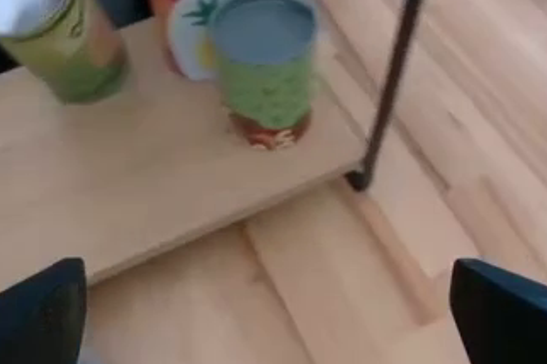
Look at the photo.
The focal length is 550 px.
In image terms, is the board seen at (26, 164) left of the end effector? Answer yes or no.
Yes.

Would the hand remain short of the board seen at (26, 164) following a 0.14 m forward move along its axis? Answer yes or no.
Yes.

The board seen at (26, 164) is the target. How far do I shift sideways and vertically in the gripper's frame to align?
0.149 m to the left; 0.066 m down.

